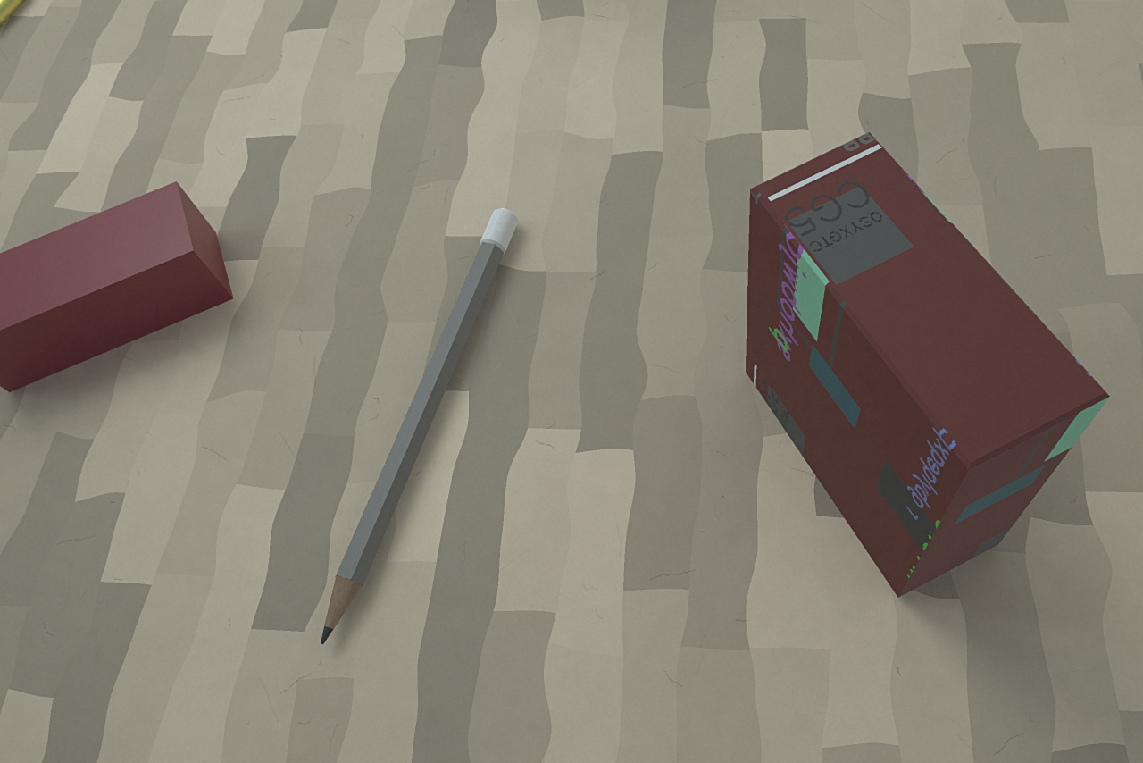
the pencil at <418, 419> depth estimate: 26cm
the point at <58, 280> distance from lens: 28cm
which nearer the block at <105, 283> or the box at <903, 363>: the box
further back: the point at <31, 738> or the point at <186, 219>: the point at <186, 219>
shallower of the point at <828, 386> and the point at <58, 253>: the point at <828, 386>
direct distance the pencil at <418, 419>–the box at <903, 363>: 14cm
depth of the point at <825, 414>: 22cm
